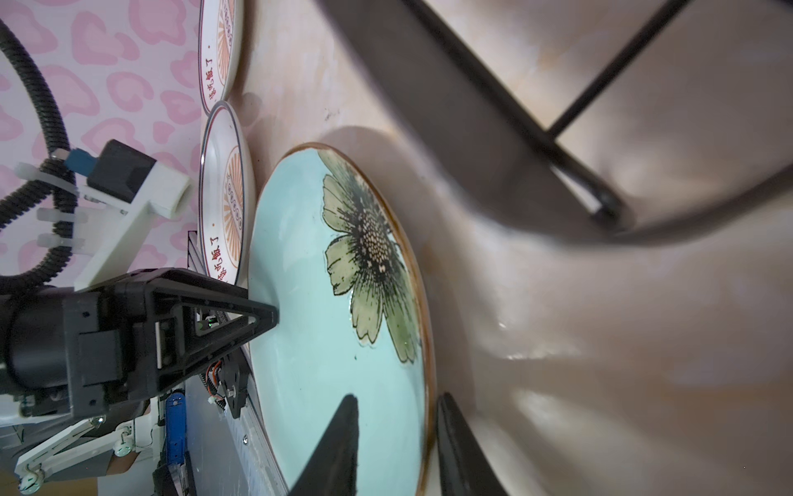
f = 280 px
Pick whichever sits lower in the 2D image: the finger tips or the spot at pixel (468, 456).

The spot at pixel (468, 456)

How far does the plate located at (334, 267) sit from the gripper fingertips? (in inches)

Around 3.2 in

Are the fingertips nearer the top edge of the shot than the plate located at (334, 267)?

No

